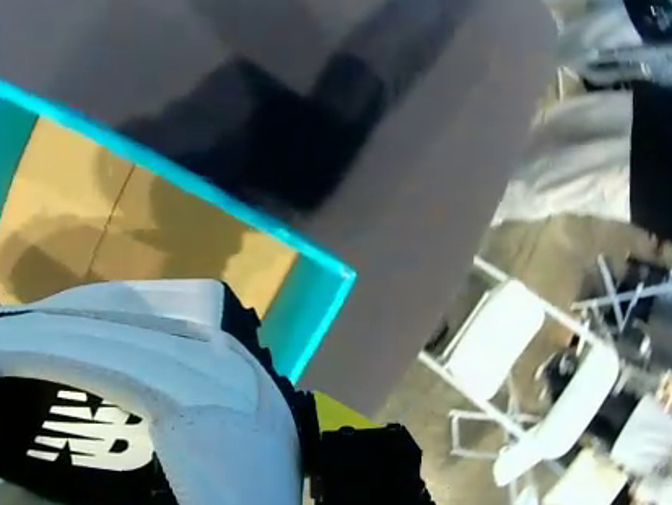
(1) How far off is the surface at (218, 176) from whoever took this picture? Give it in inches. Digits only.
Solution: 13.9
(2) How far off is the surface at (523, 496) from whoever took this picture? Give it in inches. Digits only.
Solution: 44.0
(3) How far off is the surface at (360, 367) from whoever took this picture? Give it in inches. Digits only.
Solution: 18.3
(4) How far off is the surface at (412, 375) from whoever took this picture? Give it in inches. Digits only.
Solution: 59.8
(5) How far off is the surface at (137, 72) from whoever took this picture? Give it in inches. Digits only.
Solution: 11.6
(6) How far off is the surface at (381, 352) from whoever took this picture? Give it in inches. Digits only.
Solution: 18.5
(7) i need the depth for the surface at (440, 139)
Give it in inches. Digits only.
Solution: 17.0
